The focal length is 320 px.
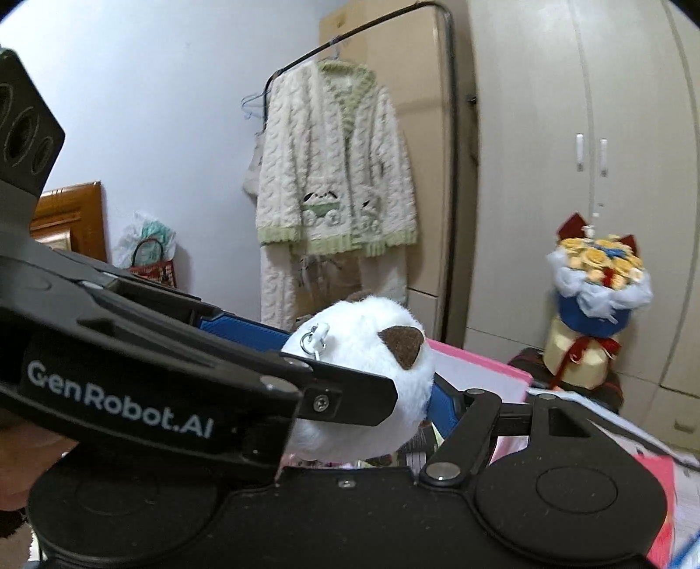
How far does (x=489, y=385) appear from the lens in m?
0.341

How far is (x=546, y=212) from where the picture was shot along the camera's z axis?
30.30 inches

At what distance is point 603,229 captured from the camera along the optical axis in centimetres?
66.3

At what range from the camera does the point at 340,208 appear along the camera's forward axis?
96.8 cm

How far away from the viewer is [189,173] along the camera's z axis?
1.218 meters

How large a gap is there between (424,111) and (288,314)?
884 millimetres

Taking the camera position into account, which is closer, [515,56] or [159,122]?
[515,56]

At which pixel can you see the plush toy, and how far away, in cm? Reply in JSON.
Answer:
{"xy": [372, 345], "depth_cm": 12.8}

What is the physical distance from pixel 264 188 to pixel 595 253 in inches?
34.01

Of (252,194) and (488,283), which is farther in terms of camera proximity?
(252,194)

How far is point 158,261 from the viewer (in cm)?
115.1

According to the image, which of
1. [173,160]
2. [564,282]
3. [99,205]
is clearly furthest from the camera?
[173,160]

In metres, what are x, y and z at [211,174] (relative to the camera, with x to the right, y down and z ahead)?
(-0.600, -0.577, 1.279)

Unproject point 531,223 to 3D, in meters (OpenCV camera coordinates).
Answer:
(0.534, -0.233, 0.810)

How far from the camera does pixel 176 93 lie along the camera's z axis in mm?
1053

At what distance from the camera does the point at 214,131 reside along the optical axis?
4.003 ft

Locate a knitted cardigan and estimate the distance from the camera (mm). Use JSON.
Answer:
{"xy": [337, 174], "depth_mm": 940}

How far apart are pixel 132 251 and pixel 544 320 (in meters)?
1.479

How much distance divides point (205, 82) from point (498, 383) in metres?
1.557
